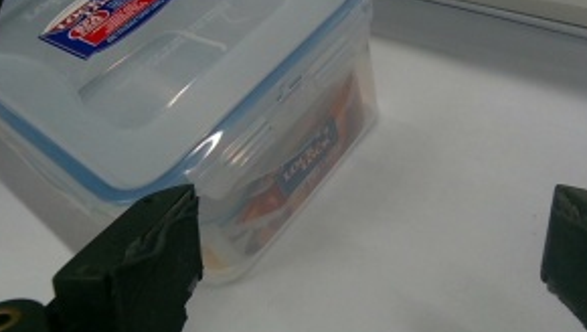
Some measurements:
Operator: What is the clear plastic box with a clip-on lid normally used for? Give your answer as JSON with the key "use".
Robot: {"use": "storing food"}
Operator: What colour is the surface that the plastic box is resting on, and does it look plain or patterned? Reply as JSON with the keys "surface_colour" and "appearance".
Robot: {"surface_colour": "white", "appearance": "plain"}
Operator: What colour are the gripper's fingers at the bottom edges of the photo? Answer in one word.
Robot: Black
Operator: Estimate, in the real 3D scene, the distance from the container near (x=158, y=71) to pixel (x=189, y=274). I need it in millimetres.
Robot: 91
